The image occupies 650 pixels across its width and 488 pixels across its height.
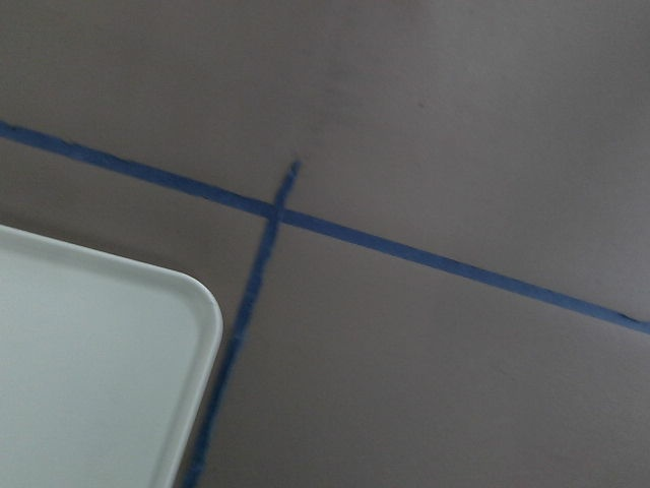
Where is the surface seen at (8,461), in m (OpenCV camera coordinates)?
(-0.175, 0.118, 0.258)

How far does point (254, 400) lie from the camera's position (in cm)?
29.8

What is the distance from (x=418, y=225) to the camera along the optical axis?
0.340m

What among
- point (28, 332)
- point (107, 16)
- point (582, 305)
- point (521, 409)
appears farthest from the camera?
point (582, 305)

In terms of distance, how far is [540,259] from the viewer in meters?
0.363

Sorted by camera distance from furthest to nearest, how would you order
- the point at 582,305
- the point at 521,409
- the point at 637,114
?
the point at 637,114 > the point at 582,305 > the point at 521,409

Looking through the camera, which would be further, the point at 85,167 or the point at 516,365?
the point at 516,365

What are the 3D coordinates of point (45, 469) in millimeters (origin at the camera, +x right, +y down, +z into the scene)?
(-157, 124, 263)

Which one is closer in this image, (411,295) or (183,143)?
(183,143)

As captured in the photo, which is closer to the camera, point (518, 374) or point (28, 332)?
point (28, 332)

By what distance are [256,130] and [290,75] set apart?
4.7 centimetres

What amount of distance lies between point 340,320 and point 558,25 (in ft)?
1.000

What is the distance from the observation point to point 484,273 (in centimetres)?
34.9

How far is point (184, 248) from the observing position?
0.296 m

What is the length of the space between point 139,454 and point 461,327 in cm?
22.5

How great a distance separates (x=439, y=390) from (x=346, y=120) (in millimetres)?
201

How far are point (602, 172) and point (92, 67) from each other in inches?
15.24

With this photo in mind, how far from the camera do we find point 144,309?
0.931 ft

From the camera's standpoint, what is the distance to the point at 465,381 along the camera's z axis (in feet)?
1.107

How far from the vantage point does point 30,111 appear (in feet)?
0.924

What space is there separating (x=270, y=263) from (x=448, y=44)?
0.217 m

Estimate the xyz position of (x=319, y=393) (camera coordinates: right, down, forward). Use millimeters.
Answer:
(-4, 96, 309)

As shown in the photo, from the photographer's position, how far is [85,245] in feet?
0.923
